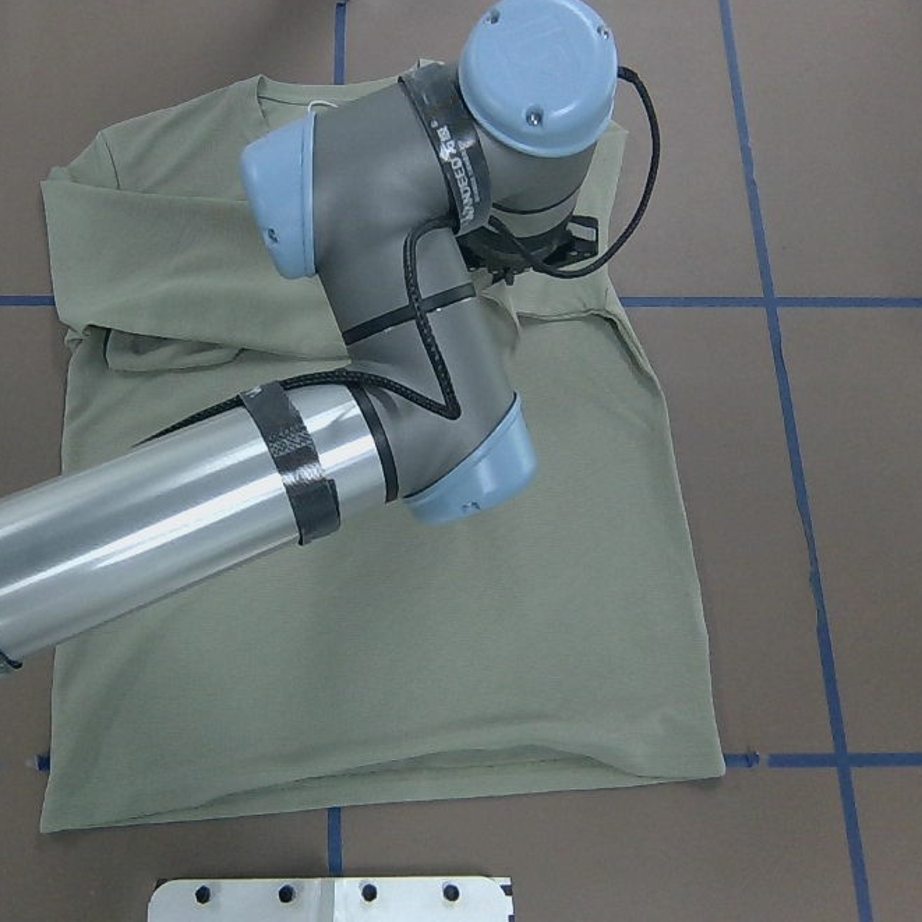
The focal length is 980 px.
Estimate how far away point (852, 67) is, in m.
0.996
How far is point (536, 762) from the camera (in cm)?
75.7
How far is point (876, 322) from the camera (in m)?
0.896
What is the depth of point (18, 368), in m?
0.872
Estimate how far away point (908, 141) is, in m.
0.973
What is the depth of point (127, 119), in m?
0.958
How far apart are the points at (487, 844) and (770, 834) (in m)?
0.215
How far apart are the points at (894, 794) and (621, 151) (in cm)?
60.9
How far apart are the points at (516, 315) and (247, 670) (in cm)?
39.0
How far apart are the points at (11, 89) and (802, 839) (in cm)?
97.3
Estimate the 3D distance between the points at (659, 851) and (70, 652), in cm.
48.1
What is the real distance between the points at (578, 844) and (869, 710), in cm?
26.1
